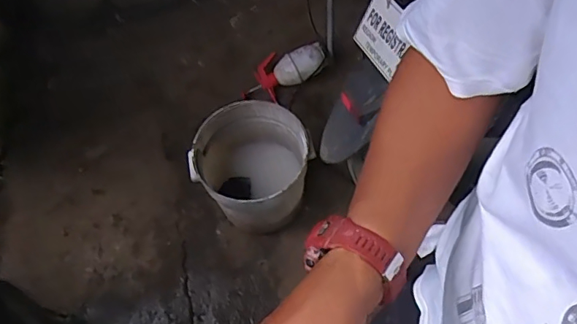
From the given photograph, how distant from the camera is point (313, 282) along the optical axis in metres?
0.336

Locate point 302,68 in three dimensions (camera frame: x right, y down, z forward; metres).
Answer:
(0.049, -0.321, 1.696)

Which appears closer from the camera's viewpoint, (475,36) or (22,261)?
(475,36)

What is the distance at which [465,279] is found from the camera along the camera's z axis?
40.9cm

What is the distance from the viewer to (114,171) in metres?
1.673

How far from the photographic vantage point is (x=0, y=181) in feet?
5.431

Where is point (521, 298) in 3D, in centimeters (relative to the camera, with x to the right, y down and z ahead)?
(15.6, 9.1, 32.9)

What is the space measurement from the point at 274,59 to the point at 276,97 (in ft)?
0.436

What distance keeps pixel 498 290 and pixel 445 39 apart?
184mm

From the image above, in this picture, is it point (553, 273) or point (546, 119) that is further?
point (553, 273)

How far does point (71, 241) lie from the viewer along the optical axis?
1548 mm

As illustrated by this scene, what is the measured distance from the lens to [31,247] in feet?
5.123

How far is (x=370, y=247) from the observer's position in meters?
0.346

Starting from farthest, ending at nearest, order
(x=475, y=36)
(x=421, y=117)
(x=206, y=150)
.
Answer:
(x=206, y=150), (x=421, y=117), (x=475, y=36)

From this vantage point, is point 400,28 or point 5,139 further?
point 5,139

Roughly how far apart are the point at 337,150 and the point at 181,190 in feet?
2.169

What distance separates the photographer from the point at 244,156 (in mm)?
1473

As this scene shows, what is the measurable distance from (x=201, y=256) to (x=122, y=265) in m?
0.242

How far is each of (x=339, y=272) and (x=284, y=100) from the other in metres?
1.429

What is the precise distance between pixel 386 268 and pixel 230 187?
1144 millimetres

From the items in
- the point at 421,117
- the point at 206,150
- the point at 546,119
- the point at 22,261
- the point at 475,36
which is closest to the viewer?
the point at 546,119

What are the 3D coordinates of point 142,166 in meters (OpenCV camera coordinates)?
(-0.492, 0.016, 1.663)

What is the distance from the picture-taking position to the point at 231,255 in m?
1.476
